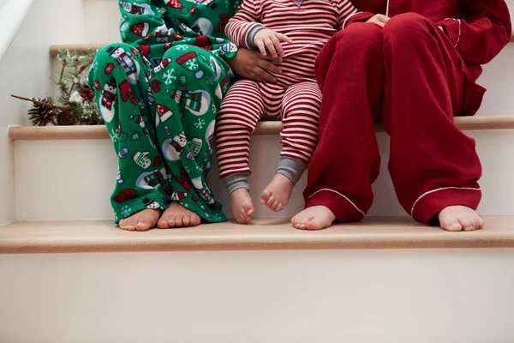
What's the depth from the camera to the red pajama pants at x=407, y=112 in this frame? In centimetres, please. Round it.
135 centimetres.
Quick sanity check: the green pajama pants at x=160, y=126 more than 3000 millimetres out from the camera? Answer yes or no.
No.
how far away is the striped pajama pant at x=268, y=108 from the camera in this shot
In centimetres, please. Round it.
157 centimetres.
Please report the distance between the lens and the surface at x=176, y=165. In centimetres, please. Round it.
144 centimetres.
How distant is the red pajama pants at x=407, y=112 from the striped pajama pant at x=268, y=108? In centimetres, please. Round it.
33 centimetres.
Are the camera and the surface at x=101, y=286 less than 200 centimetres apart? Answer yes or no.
Yes.
